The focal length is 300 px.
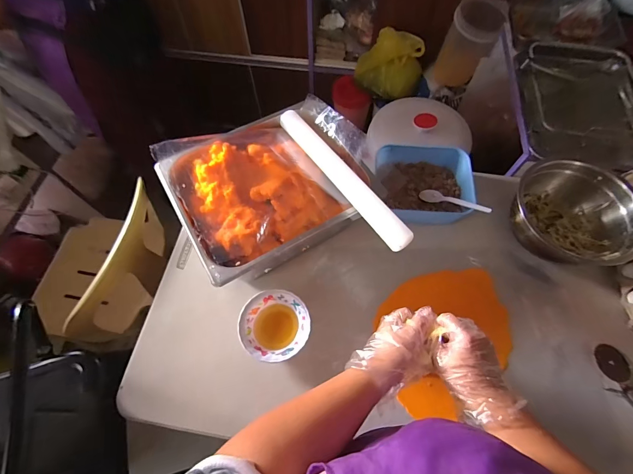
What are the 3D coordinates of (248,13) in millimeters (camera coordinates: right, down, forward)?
(-252, -823, 1122)

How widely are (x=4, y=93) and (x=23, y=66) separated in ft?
0.360

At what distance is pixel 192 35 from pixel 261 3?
30.0 centimetres

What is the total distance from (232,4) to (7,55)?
27.63 inches

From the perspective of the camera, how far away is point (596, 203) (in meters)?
0.599

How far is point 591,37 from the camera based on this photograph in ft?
2.526

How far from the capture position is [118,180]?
1189 mm

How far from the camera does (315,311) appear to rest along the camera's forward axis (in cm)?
59.7

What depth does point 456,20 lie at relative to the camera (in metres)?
0.921

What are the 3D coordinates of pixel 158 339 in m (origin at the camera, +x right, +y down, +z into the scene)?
(-0.287, 0.187, 0.553)

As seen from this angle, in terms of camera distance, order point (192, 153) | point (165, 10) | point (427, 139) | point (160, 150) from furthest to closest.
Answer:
point (165, 10), point (427, 139), point (192, 153), point (160, 150)

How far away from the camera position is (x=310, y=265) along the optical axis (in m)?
0.604

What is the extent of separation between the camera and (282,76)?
1.278m

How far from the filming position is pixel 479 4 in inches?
33.32

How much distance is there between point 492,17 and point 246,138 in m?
0.789

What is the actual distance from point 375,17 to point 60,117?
1088 millimetres

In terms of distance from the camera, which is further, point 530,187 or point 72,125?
point 72,125

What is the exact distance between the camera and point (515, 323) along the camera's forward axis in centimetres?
56.5

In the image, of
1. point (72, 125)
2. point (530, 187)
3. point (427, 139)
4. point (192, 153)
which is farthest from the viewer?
point (72, 125)

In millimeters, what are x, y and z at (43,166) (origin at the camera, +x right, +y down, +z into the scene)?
(-904, -234, 1010)

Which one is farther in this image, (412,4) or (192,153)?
(412,4)

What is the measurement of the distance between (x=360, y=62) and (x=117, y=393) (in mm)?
1208
